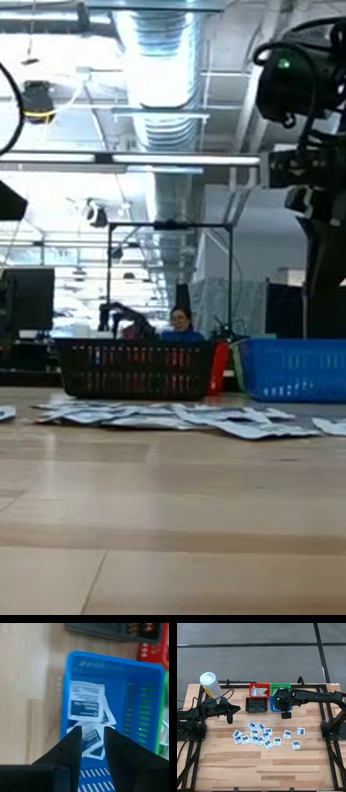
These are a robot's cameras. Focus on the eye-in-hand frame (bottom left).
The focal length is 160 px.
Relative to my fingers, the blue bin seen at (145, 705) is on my right.
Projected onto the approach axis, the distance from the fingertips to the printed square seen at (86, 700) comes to 9 cm.
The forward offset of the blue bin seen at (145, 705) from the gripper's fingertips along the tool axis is 8 cm.
